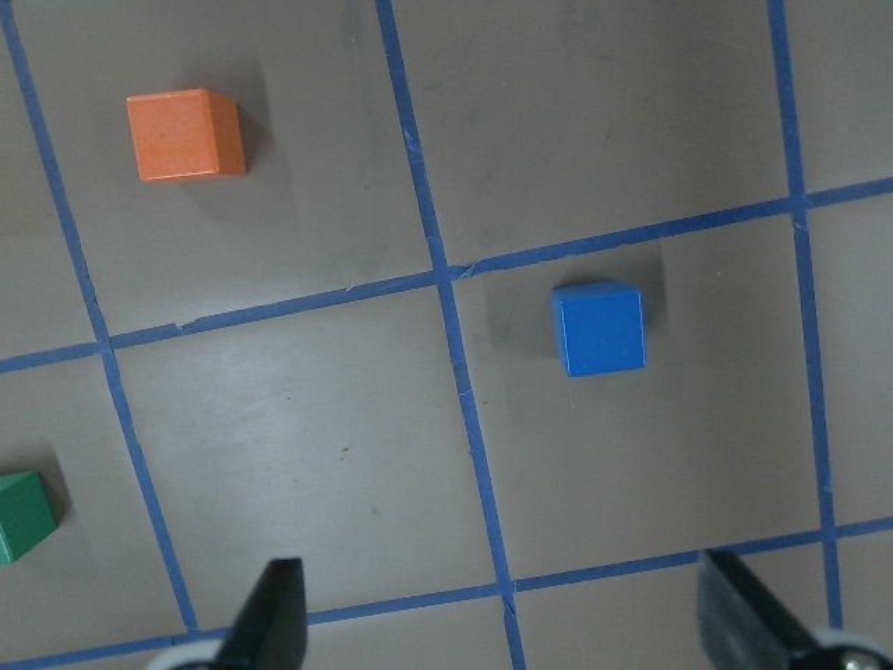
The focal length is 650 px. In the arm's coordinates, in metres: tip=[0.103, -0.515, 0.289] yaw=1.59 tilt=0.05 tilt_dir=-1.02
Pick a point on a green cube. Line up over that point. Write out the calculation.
Green cube: at (25, 515)
Going straight down, the gripper lands at: (486, 360)
Gap right in the picture ≈ -0.330 m
Gap up in the picture ≈ -0.104 m
Picture right, in the arm's axes = (cos(yaw), sin(yaw)) = (cos(1.59), sin(1.59)) = (-0.019, 1.000)
Picture up, in the arm's axes = (-sin(yaw), cos(yaw)) = (-1.000, -0.019)
Move = gap right * picture right + gap up * picture up = -0.330 * (-0.019, 1.000) + (-0.104) * (-1.000, -0.019) = (0.110, -0.328) m
Target = tip + move = (0.103, -0.515) + (0.110, -0.328) = (0.213, -0.843) m
Length of the move = sqrt(0.110^2 + (-0.328)^2) = 0.346 m
Lined up already (within 0.02 m)? 0.346 >= 0.02, so no
